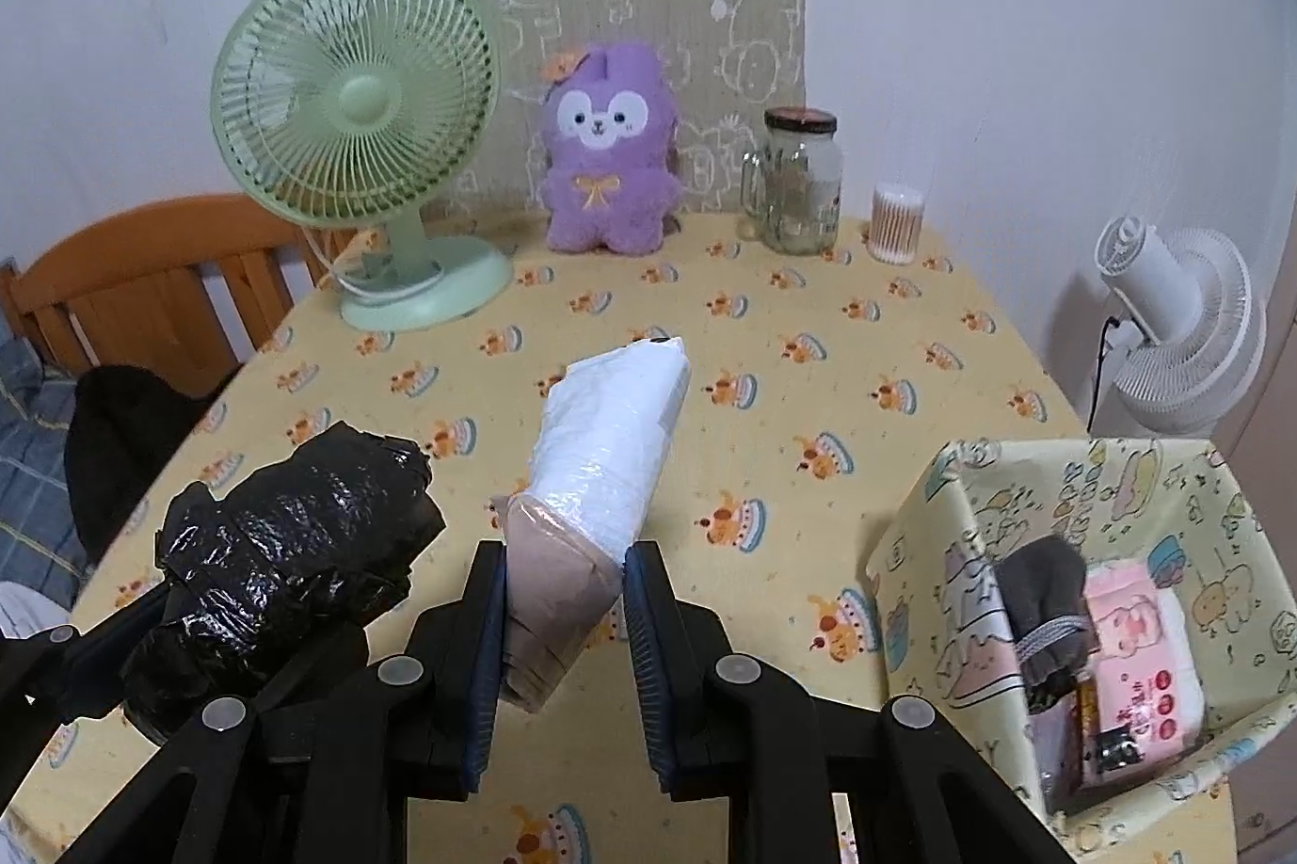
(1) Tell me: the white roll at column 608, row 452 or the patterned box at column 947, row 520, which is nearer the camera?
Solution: The white roll
